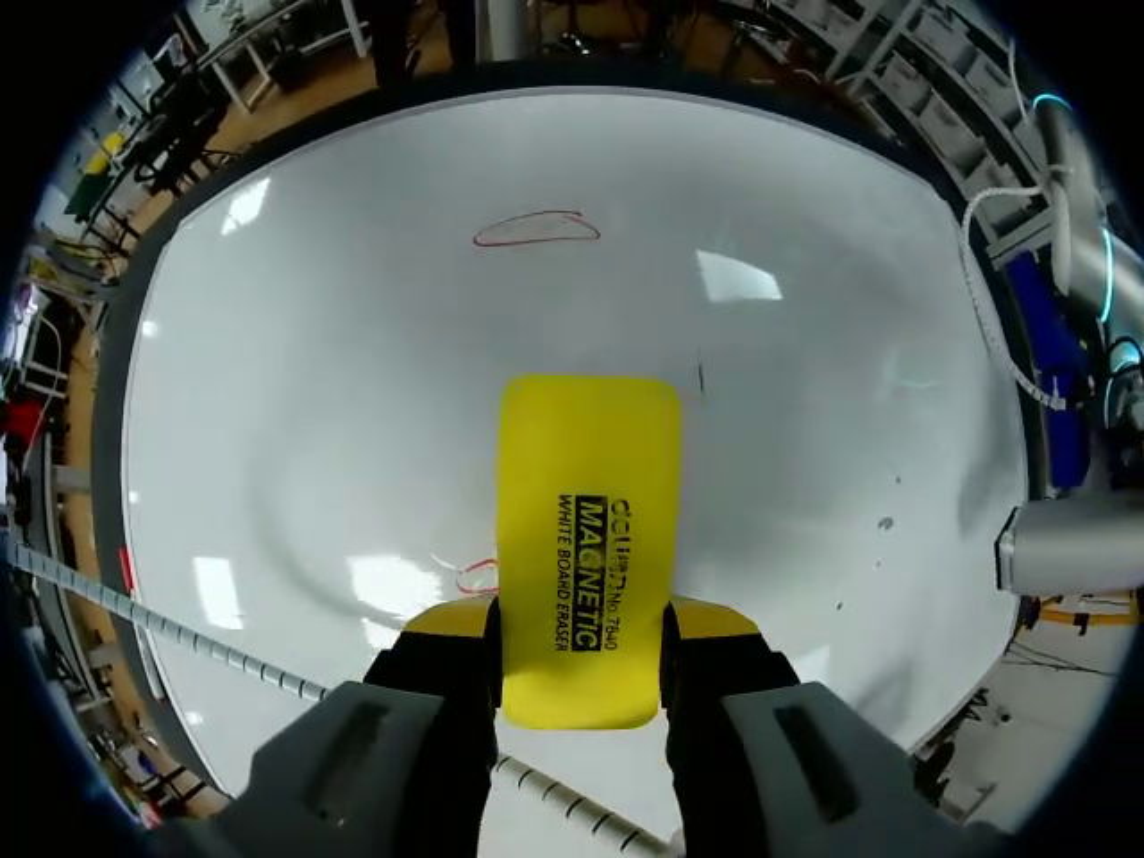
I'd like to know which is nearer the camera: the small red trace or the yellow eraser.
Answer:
The yellow eraser.
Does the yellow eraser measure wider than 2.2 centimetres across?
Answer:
Yes.
